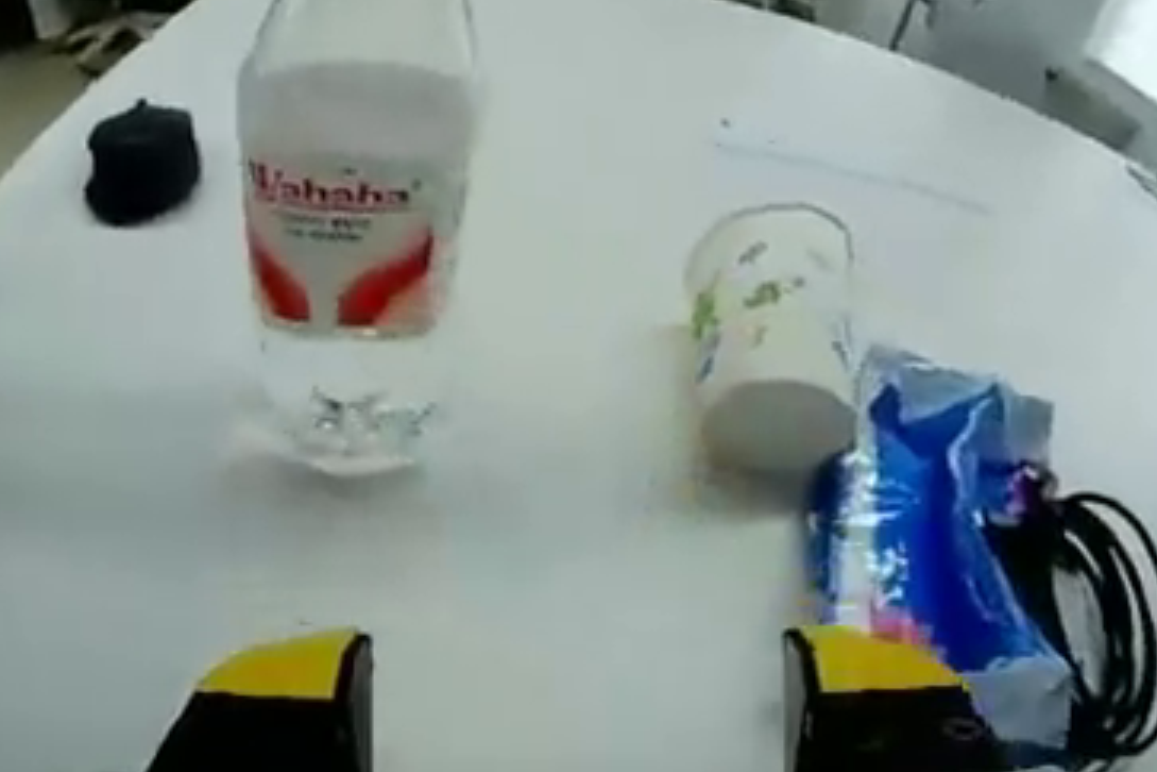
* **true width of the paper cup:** 5.7cm.
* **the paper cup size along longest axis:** 10.1cm.
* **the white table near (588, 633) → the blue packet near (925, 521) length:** 11.9cm.
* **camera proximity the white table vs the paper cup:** The white table.
